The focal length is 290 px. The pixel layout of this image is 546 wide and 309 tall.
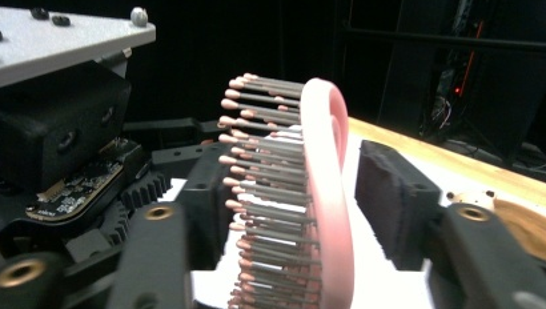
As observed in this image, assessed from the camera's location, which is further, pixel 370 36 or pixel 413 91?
pixel 413 91

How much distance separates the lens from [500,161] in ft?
4.820

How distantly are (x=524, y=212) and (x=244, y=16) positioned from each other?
1182mm

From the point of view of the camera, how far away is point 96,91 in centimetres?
10.2

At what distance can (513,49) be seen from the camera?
881 mm

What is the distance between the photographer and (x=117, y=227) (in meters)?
0.103

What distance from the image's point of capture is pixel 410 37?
1.146 metres

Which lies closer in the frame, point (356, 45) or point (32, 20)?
point (32, 20)

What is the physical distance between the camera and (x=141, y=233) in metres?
0.069

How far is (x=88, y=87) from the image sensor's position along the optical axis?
0.101m

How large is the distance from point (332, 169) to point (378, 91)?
4.781 feet

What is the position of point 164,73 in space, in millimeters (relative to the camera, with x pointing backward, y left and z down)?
(-1075, 403, -299)

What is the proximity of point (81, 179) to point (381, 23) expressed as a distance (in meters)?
1.449

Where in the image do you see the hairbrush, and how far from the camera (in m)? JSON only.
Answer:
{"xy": [325, 196], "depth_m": 0.075}

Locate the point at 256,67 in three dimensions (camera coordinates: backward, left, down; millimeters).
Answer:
(-1324, 75, -398)

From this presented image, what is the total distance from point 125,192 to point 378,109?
4.821 feet

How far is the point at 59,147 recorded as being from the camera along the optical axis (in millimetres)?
92
